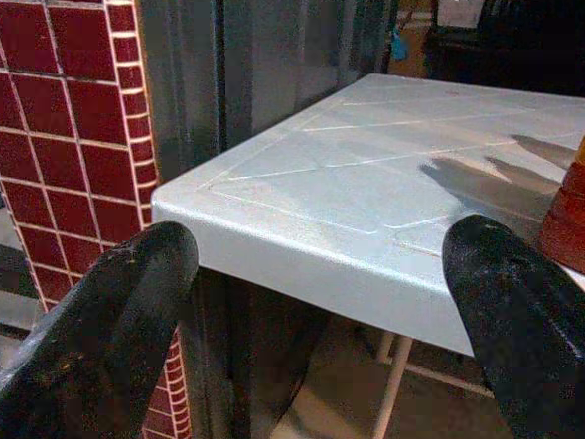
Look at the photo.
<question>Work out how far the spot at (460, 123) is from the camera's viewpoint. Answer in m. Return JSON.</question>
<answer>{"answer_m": 0.53}</answer>
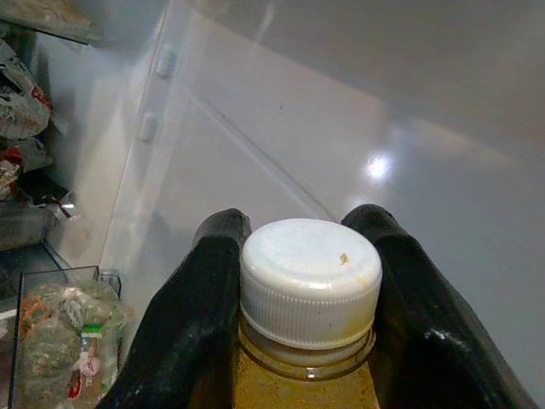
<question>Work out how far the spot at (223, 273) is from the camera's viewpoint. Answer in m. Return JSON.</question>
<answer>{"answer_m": 0.06}</answer>
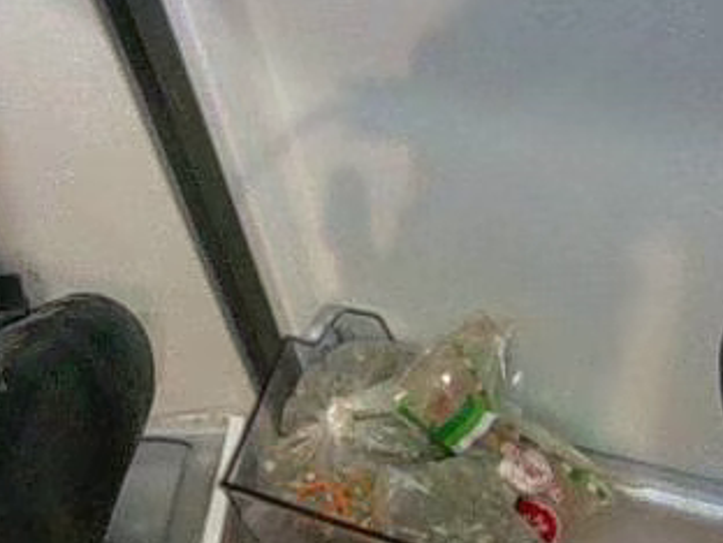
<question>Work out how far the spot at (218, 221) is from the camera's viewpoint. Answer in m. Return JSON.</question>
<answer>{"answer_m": 0.46}</answer>
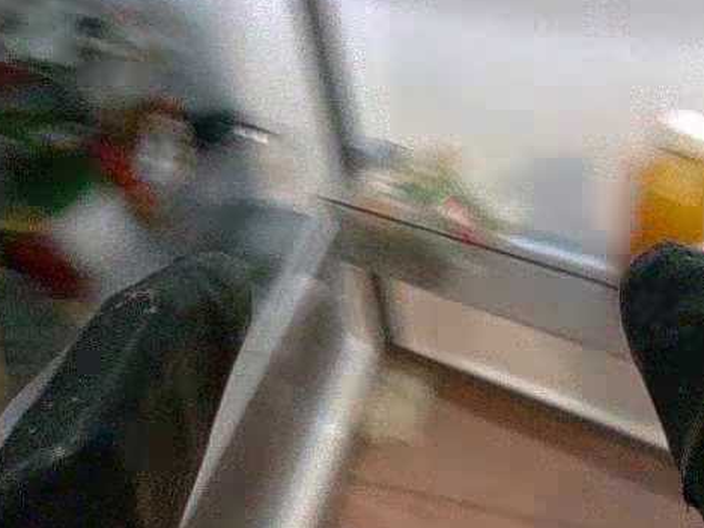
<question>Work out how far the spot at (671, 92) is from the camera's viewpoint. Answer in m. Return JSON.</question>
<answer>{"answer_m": 0.46}</answer>
